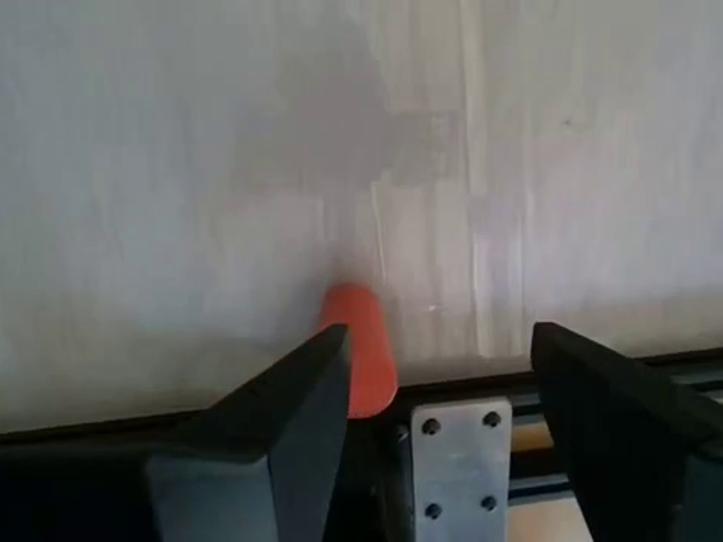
Input: Could you estimate how far the black frame rail at x=695, y=375 is from the fingertips of the gripper?
Output: Around 20.7 cm.
